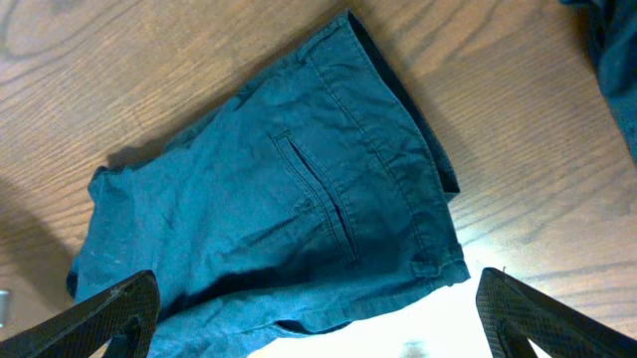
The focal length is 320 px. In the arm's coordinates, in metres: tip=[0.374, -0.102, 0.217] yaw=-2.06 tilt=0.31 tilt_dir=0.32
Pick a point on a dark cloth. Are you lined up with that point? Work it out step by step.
Dark cloth: pixel (611, 40)
Going straight down, the gripper lands at: (369, 167)
Gap right in the picture ≈ 0.148 m
Gap up in the picture ≈ 0.097 m
Picture right, in the arm's axes = (cos(yaw), sin(yaw)) = (cos(-2.06), sin(-2.06)) = (-0.470, -0.883)
Picture up, in the arm's axes = (-sin(yaw), cos(yaw)) = (0.883, -0.470)
Move = gap right × picture right + gap up × picture up = 0.148 × (-0.470, -0.883) + 0.097 × (0.883, -0.470) = (0.016, -0.176) m
Target = tip + move = (0.374, -0.102) + (0.016, -0.176) = (0.390, -0.278) m
Length of the move = √(0.016² + (-0.176)²) = 0.177 m
Lined up (within 0.02 m)? 0.177 ≥ 0.02, so no
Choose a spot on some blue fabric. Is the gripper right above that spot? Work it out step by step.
Blue fabric: pixel (282, 218)
Going straight down, the gripper lands at: (369, 167)
Gap right in the picture ≈ -0.087 m
Gap up in the picture ≈ -0.059 m
Picture right, in the arm's axes = (cos(yaw), sin(yaw)) = (cos(-2.06), sin(-2.06)) = (-0.470, -0.883)
Picture up, in the arm's axes = (-sin(yaw), cos(yaw)) = (0.883, -0.470)
Move = gap right × picture right + gap up × picture up = -0.087 × (-0.470, -0.883) + (-0.059) × (0.883, -0.470) = (-0.011, 0.105) m
Target = tip + move = (0.374, -0.102) + (-0.011, 0.105) = (0.363, 0.003) m
Length of the move = √((-0.011)² + 0.105²) = 0.106 m
Lined up (within 0.02 m)? 0.106 ≥ 0.02, so no
